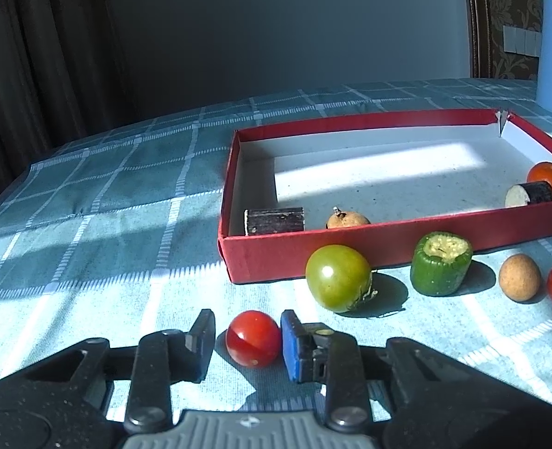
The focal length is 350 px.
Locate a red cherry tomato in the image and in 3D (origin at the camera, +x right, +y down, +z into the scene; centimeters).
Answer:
[252,337], at (-0.9, 4.5, 13.4)

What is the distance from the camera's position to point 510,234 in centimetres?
18.8

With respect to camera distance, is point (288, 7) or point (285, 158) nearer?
point (285, 158)

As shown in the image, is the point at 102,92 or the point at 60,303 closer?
the point at 60,303

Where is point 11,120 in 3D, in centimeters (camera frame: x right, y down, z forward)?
(-62.1, -25.5, 61.6)

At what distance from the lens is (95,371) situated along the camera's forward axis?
7.2cm

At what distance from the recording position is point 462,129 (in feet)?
1.104

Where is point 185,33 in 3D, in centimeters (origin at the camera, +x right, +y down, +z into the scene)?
(-30.3, -67.0, 104.5)

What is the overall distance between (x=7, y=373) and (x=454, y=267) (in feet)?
0.852

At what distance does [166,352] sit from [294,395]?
0.074 m

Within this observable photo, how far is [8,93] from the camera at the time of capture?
59.0 centimetres

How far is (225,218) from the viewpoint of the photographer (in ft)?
0.682

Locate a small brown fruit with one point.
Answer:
(347, 219)

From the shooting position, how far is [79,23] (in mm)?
865

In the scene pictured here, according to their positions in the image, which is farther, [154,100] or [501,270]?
[154,100]

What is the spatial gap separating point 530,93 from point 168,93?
3.765ft

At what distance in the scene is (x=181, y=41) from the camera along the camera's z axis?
1.063 m

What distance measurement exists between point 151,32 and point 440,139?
3.650 feet

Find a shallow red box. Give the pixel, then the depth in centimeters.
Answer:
[397, 235], 18.1 centimeters

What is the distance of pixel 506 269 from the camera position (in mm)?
159

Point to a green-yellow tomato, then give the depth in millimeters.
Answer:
(339, 278), 158 millimeters
